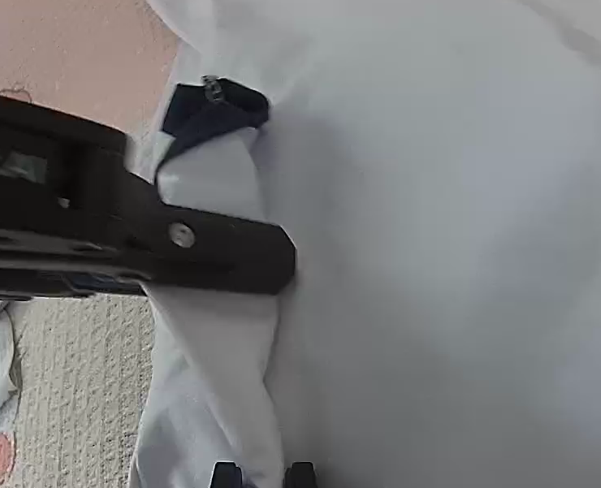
(1) Please tell me the depth of pixel (x=282, y=131) as seen from the camera.
Solution: About 20.8 cm
(2) Depth reading at pixel (x=153, y=210)?
Solution: About 10.8 cm
(3) please estimate depth for pixel (x=388, y=205)
Solution: About 16.3 cm
(4) Please tell me the depth of pixel (x=559, y=477) as seen from the camera.
Solution: About 9.7 cm
(5) Along the viewing direction, how far away is pixel (x=426, y=252)?
Solution: About 14.6 cm
(6) How far into the scene is pixel (x=357, y=304), counting from the camera?
Solution: About 14.7 cm
